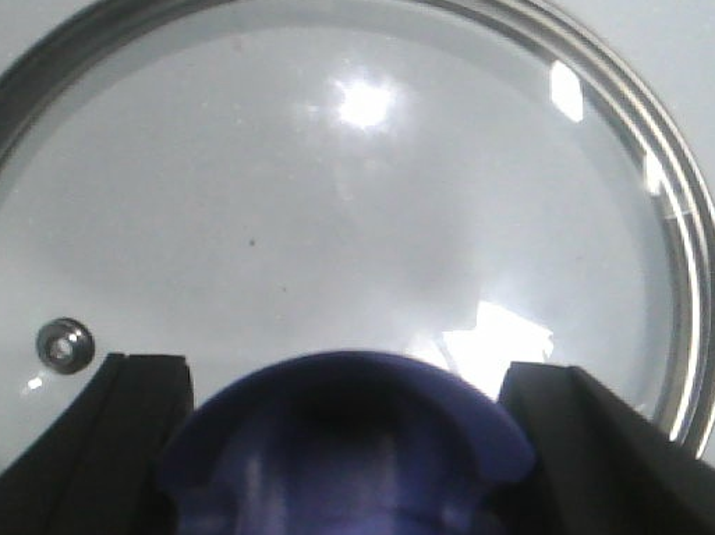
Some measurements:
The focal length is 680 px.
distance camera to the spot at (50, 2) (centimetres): 12.8
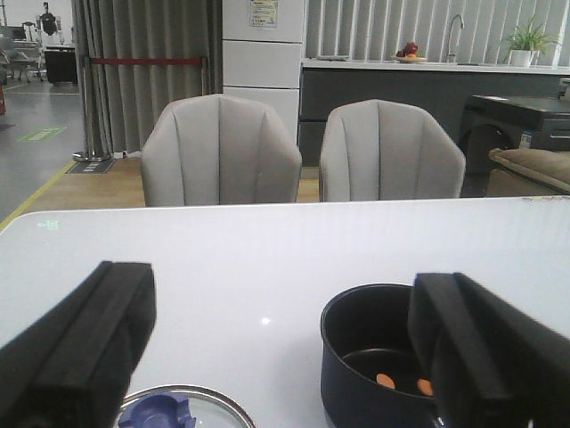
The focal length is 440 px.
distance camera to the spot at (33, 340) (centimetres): 7.3
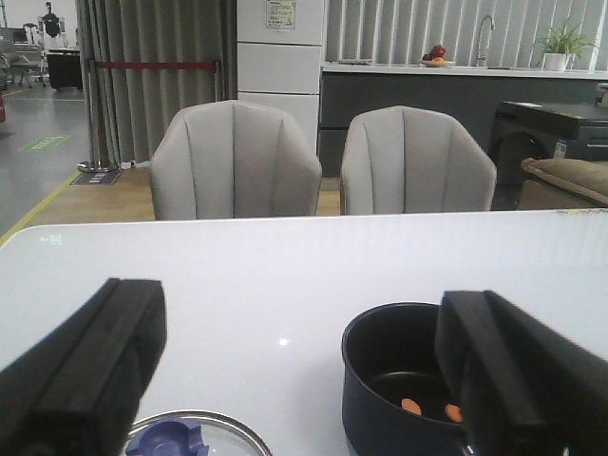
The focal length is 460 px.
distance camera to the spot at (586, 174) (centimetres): 171.5
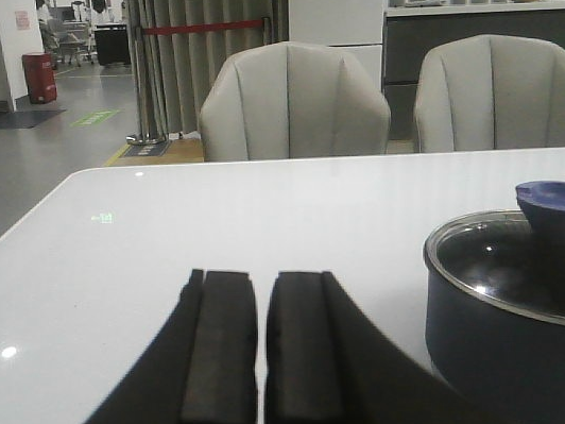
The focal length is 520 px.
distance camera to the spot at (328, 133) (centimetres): 140.4
